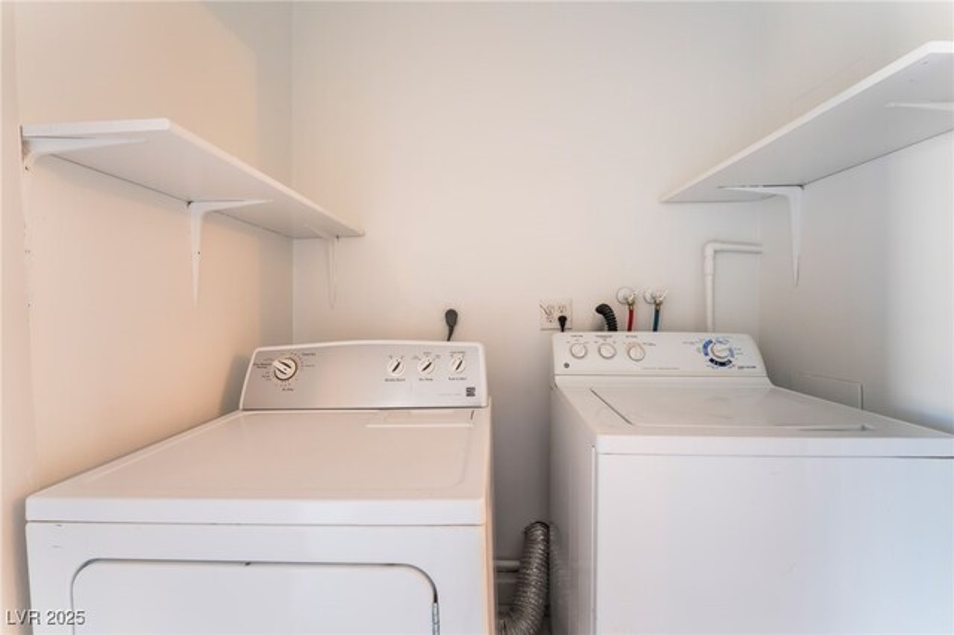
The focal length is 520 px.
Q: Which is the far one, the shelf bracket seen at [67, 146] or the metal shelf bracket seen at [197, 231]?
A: metal shelf bracket
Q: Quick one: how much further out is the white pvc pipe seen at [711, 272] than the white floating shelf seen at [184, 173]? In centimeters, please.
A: 61.5
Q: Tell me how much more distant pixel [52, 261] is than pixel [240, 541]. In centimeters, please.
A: 11.3
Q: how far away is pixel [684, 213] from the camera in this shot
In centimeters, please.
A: 158.1
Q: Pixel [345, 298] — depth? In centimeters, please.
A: 162.3
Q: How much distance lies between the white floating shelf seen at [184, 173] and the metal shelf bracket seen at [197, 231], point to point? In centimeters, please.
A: 22.2
